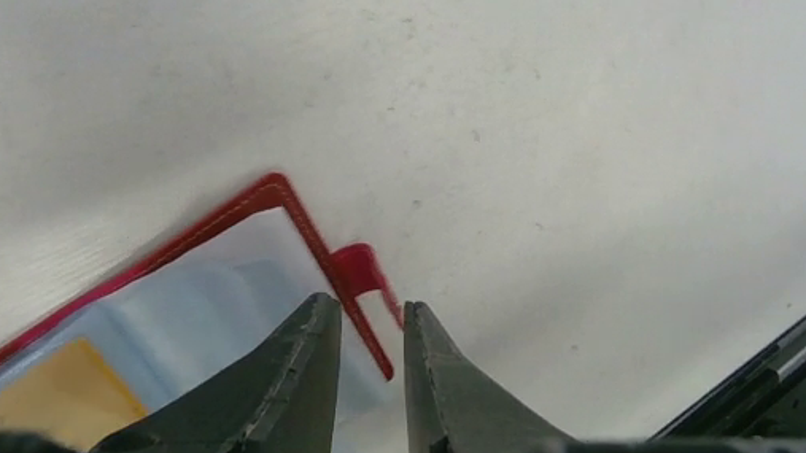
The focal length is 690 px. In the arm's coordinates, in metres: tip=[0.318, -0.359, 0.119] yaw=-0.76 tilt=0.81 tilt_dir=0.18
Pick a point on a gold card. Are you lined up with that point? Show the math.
Gold card: at (70, 401)
Spot straight below the gripper: (220, 216)
Gap right in the picture ≈ -0.054 m
Gap up in the picture ≈ -0.052 m
Picture right, in the arm's axes = (cos(yaw), sin(yaw)) = (cos(-0.76), sin(-0.76)) = (0.725, -0.689)
Picture up, in the arm's axes = (-sin(yaw), cos(yaw)) = (0.689, 0.725)
Move = gap right * picture right + gap up * picture up = -0.054 * (0.725, -0.689) + (-0.052) * (0.689, 0.725) = (-0.075, 0.000) m
Target = tip + move = (0.318, -0.359) + (-0.075, 0.000) = (0.243, -0.359) m
Distance to move = sqrt((-0.075)^2 + 0.000^2) = 0.075 m
Lined up (within 0.02 m)? 0.075 >= 0.02, so no
